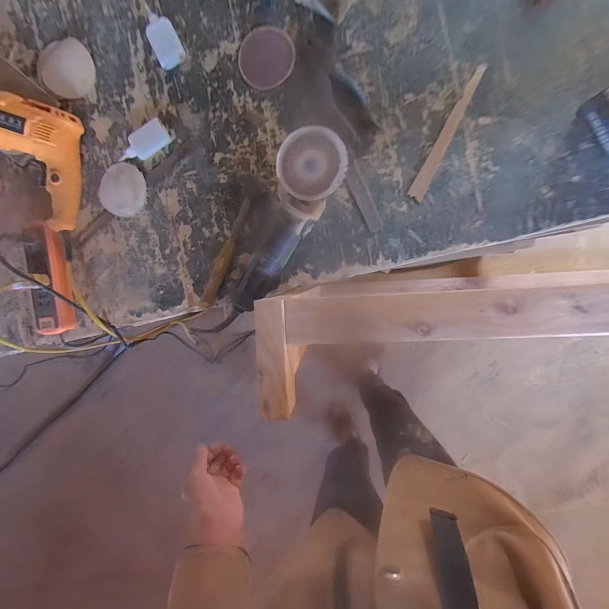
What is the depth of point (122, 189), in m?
0.56
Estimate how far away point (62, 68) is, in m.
0.55
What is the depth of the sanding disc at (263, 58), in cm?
51.5
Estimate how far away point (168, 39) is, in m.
0.52
